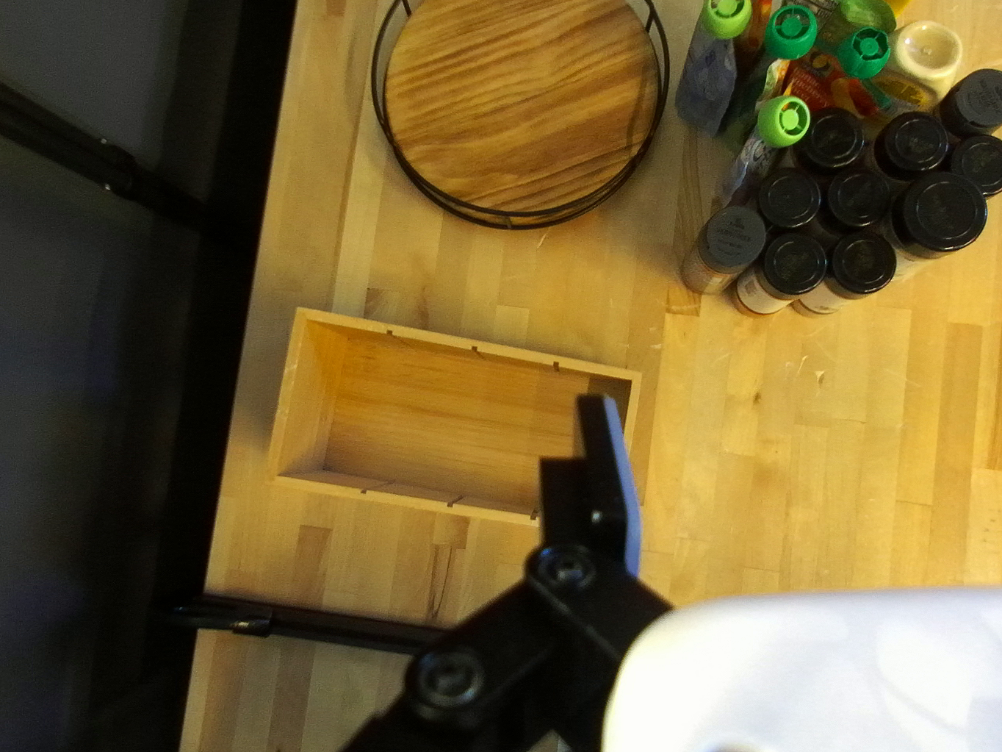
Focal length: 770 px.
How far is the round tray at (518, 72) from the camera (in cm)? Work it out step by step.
Physical size ≈ 24.9 cm
Edges: (372, 93), (666, 93)
Size in pixels = 666 − 372 = 294 px
Depth = focal length × physical size ÷ size in pixels = 770 × 24.9 ÷ 294 = 65.2 cm
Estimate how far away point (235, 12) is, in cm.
88.7
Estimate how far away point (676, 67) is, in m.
0.659
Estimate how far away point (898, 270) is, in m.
0.563
